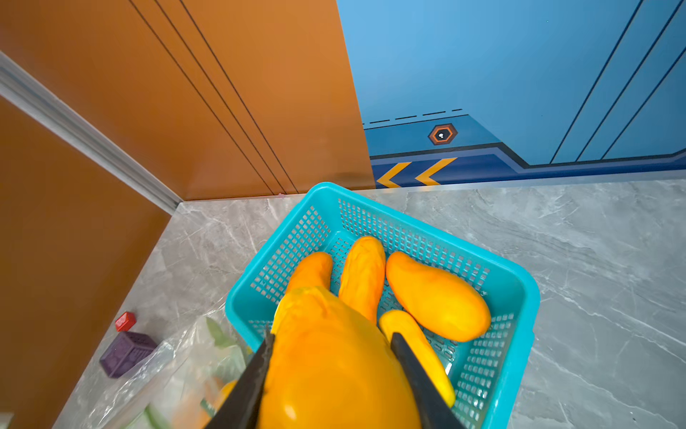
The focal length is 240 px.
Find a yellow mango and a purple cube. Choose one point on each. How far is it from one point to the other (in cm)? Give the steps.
Yellow mango: pixel (437, 297), depth ≈ 32.2 cm
Purple cube: pixel (132, 346), depth ≈ 43.8 cm
Difference in the image plane ≈ 52.1 cm
Depth difference = 43.8 - 32.2 = 11.6 cm
Distance = √(difference in the image plane² + depth difference²) = √(52.1² + 11.6²) = 53.4 cm
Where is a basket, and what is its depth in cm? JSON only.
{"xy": [334, 215], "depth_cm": 47.0}
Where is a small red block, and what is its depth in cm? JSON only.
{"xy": [125, 322], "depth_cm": 51.2}
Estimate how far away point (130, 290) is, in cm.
61.9
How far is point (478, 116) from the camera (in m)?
0.389
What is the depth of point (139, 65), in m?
0.402
